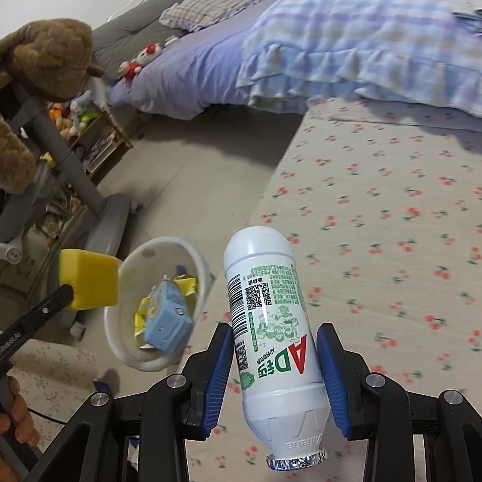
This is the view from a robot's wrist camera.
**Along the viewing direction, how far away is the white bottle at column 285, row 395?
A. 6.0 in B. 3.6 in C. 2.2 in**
B. 3.6 in

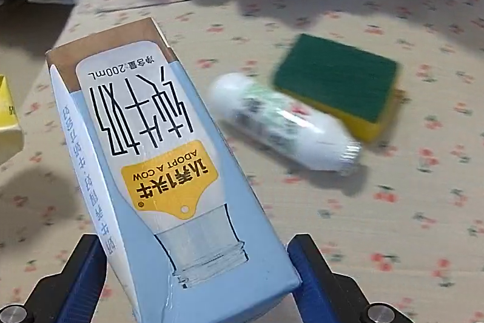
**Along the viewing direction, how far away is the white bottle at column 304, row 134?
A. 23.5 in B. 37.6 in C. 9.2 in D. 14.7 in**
C. 9.2 in

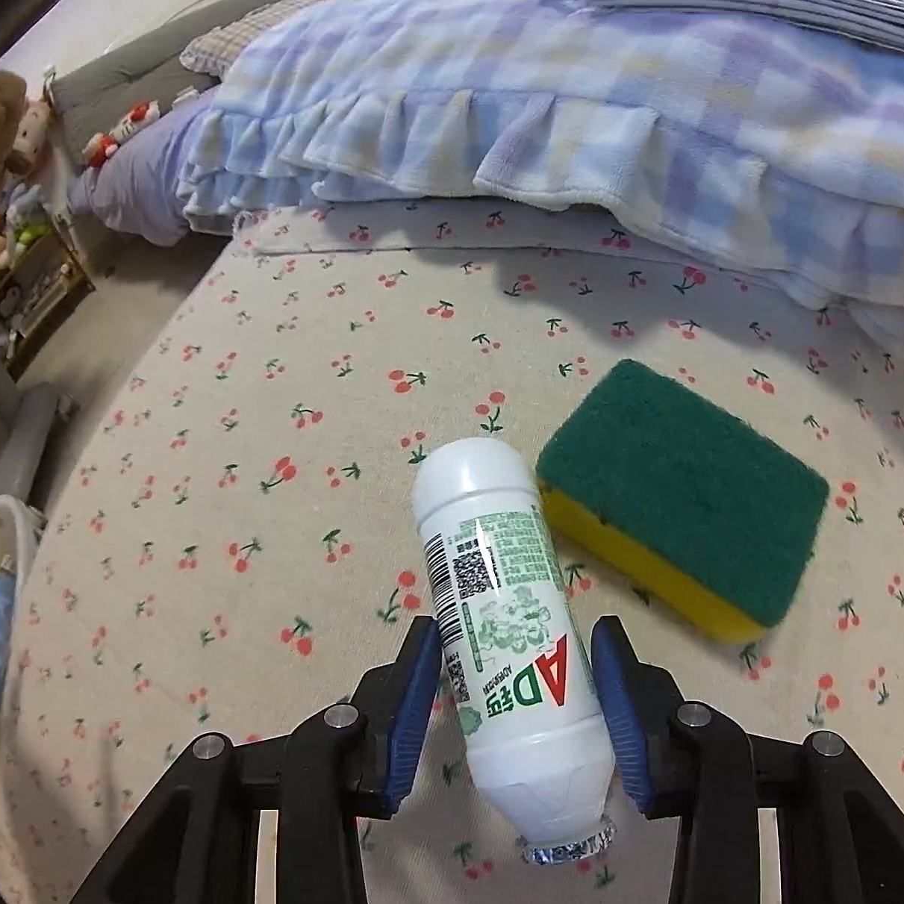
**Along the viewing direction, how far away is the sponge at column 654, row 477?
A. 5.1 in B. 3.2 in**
A. 5.1 in

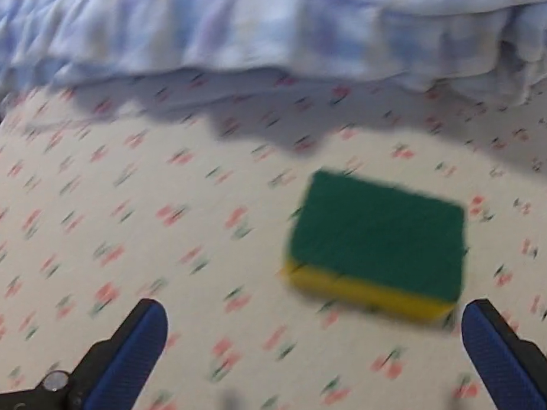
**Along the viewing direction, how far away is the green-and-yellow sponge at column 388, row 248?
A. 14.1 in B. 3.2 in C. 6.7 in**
C. 6.7 in

